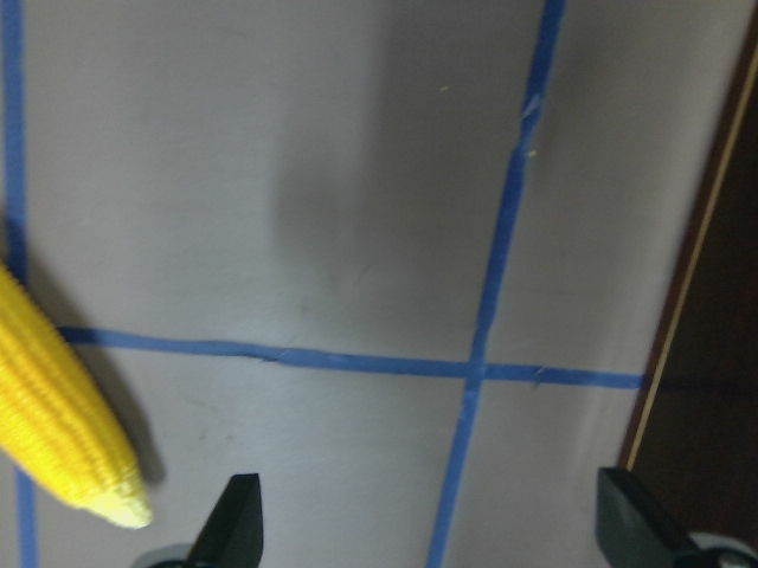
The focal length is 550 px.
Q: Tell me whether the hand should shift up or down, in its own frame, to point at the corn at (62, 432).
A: Go down.
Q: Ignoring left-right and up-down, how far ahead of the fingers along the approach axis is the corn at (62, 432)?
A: 3.6 inches in the pointing direction.
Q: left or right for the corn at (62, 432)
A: Easy: left.
